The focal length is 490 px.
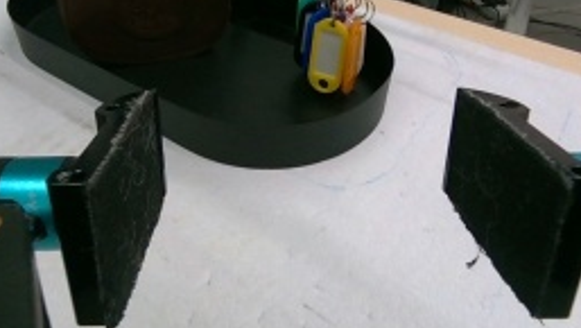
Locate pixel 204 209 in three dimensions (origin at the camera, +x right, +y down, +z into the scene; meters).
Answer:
(-0.043, 0.023, 0.245)

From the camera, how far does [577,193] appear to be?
0.075m

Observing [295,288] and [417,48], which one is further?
[417,48]

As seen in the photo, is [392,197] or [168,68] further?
[168,68]

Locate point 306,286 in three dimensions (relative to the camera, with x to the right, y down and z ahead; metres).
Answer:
(0.007, 0.053, 0.215)

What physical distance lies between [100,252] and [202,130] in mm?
186

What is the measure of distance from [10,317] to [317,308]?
0.544 feet

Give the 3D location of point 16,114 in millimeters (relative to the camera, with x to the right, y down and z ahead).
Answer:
(-170, -31, 294)

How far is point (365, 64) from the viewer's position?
33.4 centimetres

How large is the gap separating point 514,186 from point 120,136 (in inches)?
2.82

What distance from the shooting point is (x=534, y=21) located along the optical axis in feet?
5.891

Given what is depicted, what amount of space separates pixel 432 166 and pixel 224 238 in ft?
0.400

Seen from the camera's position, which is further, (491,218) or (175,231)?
(175,231)

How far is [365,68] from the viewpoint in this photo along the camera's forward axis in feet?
1.089

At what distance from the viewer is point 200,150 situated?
27.0cm

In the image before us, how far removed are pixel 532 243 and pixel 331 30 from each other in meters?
0.214

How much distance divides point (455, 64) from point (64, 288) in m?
0.289

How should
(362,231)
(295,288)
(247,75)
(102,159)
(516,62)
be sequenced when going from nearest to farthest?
(102,159)
(295,288)
(362,231)
(247,75)
(516,62)

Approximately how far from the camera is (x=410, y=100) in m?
0.321

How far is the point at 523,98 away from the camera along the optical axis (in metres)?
0.327

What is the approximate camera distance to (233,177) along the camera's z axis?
262mm

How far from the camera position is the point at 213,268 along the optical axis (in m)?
0.219

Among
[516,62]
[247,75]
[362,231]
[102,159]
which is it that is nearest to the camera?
[102,159]
